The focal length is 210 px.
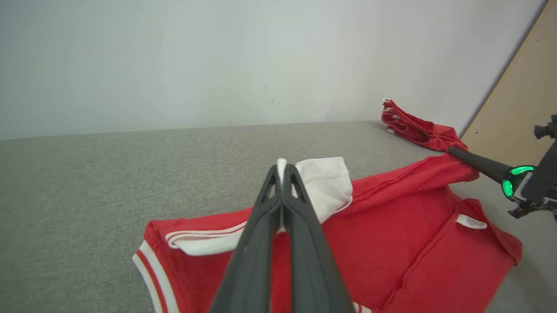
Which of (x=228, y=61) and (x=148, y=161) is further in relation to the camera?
(x=228, y=61)

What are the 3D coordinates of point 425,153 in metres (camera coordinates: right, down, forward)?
(0.318, 0.005, 0.447)

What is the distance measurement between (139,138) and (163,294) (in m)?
0.237

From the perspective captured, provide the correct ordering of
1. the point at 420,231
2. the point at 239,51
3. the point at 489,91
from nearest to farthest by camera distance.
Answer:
1. the point at 420,231
2. the point at 239,51
3. the point at 489,91

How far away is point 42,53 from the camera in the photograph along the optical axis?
1.095ft

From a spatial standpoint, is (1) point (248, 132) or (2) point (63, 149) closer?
(2) point (63, 149)

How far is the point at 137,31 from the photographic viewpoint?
379mm

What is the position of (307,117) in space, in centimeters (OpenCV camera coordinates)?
(9.8, -10.4, 66.3)

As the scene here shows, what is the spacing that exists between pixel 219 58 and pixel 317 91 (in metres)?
0.297

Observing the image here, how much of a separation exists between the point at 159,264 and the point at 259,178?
14.1 centimetres

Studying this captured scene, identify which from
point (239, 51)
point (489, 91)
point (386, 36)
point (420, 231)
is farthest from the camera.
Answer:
point (489, 91)

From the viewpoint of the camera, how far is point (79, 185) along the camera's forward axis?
21.2 cm

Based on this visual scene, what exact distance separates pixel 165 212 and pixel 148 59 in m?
0.346

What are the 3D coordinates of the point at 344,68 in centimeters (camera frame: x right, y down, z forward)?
(20.4, -24.5, 63.0)

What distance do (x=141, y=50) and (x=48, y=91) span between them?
0.583 ft

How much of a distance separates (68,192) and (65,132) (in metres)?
0.302

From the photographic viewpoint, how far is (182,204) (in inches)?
8.45

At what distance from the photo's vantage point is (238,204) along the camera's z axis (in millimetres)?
227

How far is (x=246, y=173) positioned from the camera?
0.273 metres

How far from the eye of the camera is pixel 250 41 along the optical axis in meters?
0.477

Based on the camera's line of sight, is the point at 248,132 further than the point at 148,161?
Yes

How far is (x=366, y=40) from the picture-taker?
61.0cm

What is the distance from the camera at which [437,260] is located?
0.213m
